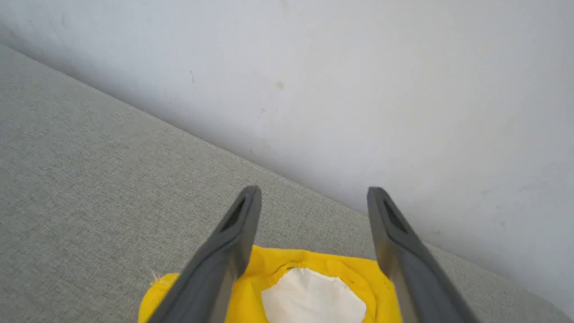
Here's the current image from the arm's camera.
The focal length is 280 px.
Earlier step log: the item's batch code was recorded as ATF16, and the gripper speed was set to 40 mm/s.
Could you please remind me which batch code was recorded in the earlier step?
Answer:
The recorded batch code was ATF16.
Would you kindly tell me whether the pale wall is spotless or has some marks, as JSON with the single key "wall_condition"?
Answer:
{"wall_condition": "some marks"}
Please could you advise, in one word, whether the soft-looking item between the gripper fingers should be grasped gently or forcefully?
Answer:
Gently
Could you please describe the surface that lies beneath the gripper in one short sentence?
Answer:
It is a flat, grey surface with a fine texture, bordered by a pale wall.
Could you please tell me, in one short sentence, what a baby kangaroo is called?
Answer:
A baby kangaroo is called a joey.
Along the viewing direction, how far away is the white wall located at (x=405, y=70)? Measure in centimetres.
Answer:
24.5
